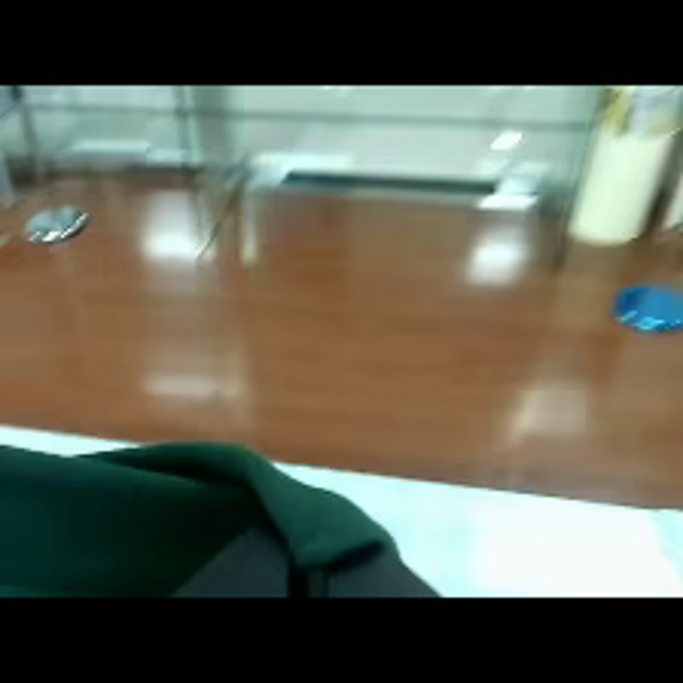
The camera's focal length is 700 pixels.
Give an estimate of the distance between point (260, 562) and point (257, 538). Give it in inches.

0.6 inches.

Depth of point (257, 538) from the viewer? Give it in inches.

6.4 inches.

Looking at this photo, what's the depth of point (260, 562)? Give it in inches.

5.7 inches.

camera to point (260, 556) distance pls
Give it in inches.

5.9 inches.

